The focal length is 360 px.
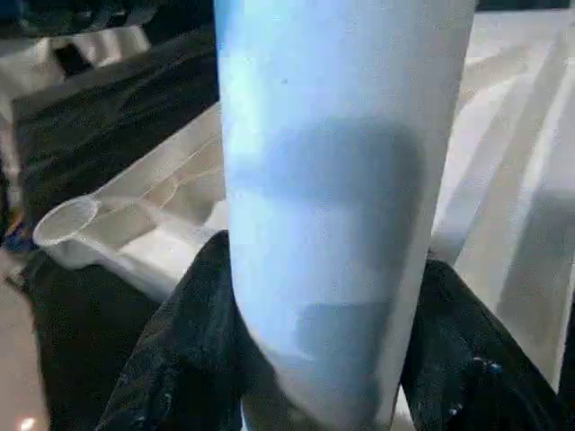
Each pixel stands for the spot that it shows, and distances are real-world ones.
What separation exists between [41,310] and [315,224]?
0.269 meters

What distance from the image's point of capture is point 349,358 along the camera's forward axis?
72 mm

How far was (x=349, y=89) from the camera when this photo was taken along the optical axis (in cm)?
5.2

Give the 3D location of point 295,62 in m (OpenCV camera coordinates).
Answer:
(0.001, -0.023, 0.052)

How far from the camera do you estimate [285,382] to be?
76 millimetres

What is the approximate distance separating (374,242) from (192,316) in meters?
0.037

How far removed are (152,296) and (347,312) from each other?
0.207 metres

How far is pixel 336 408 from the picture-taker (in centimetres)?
7.7

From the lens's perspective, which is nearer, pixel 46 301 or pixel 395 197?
pixel 395 197

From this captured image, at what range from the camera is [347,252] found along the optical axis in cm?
6.2

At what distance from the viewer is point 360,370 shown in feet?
0.241

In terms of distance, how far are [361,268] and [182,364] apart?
0.035 metres

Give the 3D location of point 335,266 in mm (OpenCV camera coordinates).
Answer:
(9, 8, 63)

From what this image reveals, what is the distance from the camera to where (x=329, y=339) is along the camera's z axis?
0.227 ft

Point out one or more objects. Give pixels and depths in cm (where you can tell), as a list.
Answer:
- ribbed underside (504, 206)
- leg (341, 179): 5.7 cm

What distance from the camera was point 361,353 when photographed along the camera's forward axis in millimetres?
71

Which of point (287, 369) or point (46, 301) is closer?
point (287, 369)
